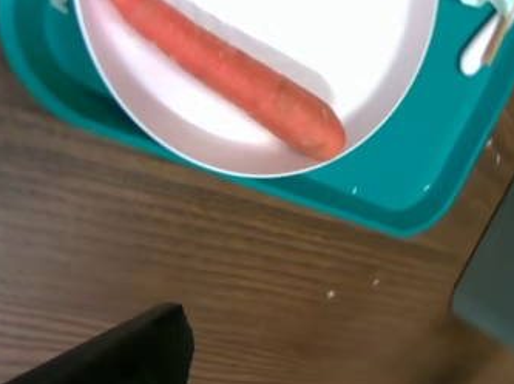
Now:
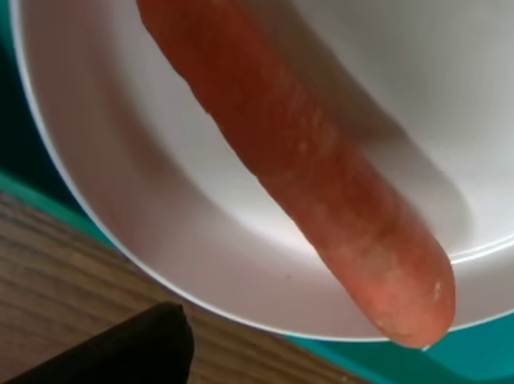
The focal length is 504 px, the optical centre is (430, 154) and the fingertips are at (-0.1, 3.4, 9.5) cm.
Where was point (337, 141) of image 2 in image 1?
[236, 50]
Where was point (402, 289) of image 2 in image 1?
[304, 115]
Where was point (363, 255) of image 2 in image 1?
[275, 103]
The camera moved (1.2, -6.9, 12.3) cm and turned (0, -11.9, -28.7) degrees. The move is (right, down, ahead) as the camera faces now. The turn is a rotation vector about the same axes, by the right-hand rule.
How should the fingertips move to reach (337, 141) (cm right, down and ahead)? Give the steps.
Match in image 1: (236, 50)
Lens distortion: small
Corrected for the turn = (236, 50) rotated by (0, 11.9, 28.7) degrees = (414, 3)
Disparity in y = 3 − 141 = -138 px
Pixels from centre = 3 − 154 = -151 px
Depth = (focal length × move down − pixels from centre × move ahead) / disparity = (504 × (-6.9) − (-151) × 12.3) / (-138) = (-3477.6 − (-1857.3)) / (-138) = -1620.3 / (-138) = 11.7 cm
Right of the camera = (x − centre x) × depth / focal length = (337 − 430) × 11.7 / 504 = -2.2 cm
Down from the camera = (y − centre y) × depth / focal length = (141 − 154) × 11.7 / 504 = -0.3 cm
Offset = (right, down, depth) − fingertips = (-2.2, -0.3, 11.7) − (-0.1, 3.4, 9.5) = (-2.1, -3.7, 2.2) cm
Is that point where the fingertips would close? no
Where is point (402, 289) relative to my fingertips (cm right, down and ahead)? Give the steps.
Match in image 1: (304, 115)
Lens distortion: small
Corrected for the turn = (304, 115) rotated by (0, 11.9, 28.7) degrees = (440, 87)
Disparity in y = 87 − 289 = -202 px
Pixels from centre = 87 − 154 = -67 px
Depth = (focal length × move down − pixels from centre × move ahead) / disparity = (504 × (-6.9) − (-67) × 12.3) / (-202) = (-3477.6 − (-824.1)) / (-202) = -2653.5 / (-202) = 13.1 cm
Right of the camera = (x − centre x) × depth / focal length = (402 − 430) × 13.1 / 504 = -0.7 cm
Down from the camera = (y − centre y) × depth / focal length = (289 − 154) × 13.1 / 504 = 3.5 cm
Offset = (right, down, depth) − fingertips = (-0.7, 3.5, 13.1) − (-0.1, 3.4, 9.5) = (-0.6, 0.1, 3.6) cm
Is that point where the fingertips would close? no
